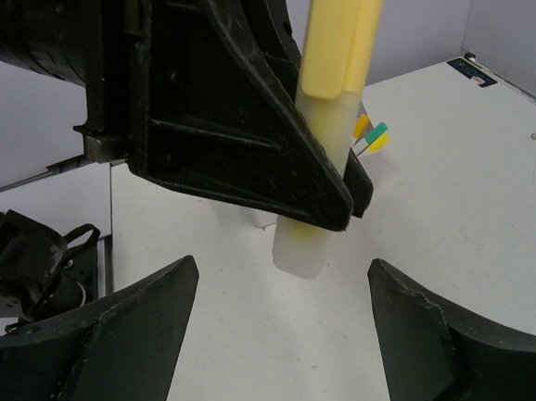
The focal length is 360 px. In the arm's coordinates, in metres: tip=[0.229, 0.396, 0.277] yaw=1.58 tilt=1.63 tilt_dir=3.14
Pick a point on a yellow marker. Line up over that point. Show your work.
Yellow marker: at (343, 27)
Where the gripper would land: (283, 274)
Offset right in the image ≈ 0.029 m
Offset up in the image ≈ 0.031 m
Image right, in the arm's axes = (cos(yaw), sin(yaw)) = (cos(1.58), sin(1.58)) = (-0.009, 1.000)
Image up, in the arm's axes = (-sin(yaw), cos(yaw)) = (-1.000, -0.009)
Move = offset right * image right + offset up * image up = 0.029 * (-0.009, 1.000) + 0.031 * (-1.000, -0.009) = (-0.031, 0.029) m
Target = tip + move = (0.229, 0.396) + (-0.031, 0.029) = (0.198, 0.425) m
Distance to move = sqrt((-0.031)^2 + 0.029^2) = 0.042 m
Lined up before the move (within 0.02 m)? 0.042 >= 0.02, so no
